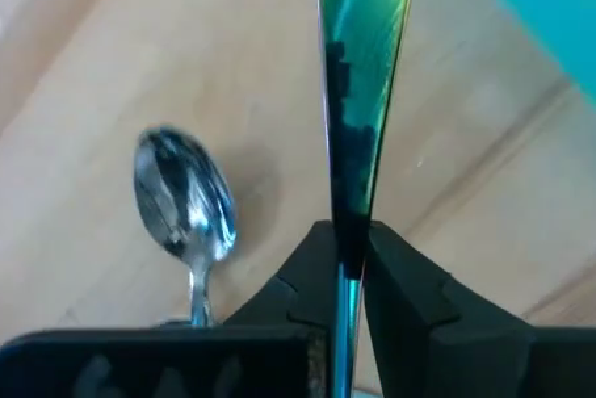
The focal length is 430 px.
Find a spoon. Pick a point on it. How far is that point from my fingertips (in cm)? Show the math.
Where the fingertips would meet: at (350, 240), depth ~ 11.0 cm
Spoon: at (183, 196), depth ~ 14.9 cm
Ahead = object depth - fingertip depth = 14.9 - 11.0 = 3.9 cm
Right of the fingertips ~ -5.5 cm
Down from the fingertips ~ -0.8 cm
Straight-line distance = sqrt(ahead**2 + right**2 + down**2) = sqrt(3.9**2 + (-5.5)**2 + (-0.8)**2) = 6.8 cm
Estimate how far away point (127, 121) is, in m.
0.164
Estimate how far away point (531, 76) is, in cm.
14.6
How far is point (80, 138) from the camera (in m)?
0.168
